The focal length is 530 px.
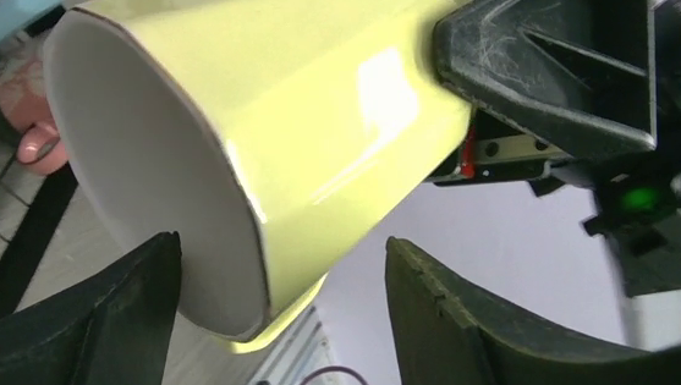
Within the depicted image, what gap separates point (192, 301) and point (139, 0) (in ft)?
0.24

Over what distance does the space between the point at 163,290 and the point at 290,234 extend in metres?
0.04

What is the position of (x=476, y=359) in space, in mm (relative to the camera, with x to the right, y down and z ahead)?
(18, 23, 75)

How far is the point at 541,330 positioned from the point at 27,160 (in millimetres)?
400

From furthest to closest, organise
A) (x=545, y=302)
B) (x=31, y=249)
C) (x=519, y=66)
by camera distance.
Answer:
1. (x=545, y=302)
2. (x=31, y=249)
3. (x=519, y=66)

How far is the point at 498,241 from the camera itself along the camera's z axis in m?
0.76

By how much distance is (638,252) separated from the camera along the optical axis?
0.28 metres

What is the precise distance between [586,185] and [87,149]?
0.25 metres

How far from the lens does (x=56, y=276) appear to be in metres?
0.43

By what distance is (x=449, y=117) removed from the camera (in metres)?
0.14

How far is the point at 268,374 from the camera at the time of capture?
0.71 metres

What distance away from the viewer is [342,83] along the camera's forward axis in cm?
10.8

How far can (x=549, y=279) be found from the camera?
2.479 feet

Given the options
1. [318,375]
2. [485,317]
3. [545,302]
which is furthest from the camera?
[318,375]

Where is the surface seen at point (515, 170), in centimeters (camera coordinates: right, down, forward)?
(6.6, -0.9, 20.8)

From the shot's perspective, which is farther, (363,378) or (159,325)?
(363,378)

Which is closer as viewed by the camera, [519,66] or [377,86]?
[377,86]

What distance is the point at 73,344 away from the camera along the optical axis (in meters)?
0.07

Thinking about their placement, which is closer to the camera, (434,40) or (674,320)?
(434,40)

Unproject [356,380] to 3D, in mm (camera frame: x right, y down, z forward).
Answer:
(25, 317, 901)

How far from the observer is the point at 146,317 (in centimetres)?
10.6

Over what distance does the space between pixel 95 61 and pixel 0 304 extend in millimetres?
293

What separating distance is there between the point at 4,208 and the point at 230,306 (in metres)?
0.35
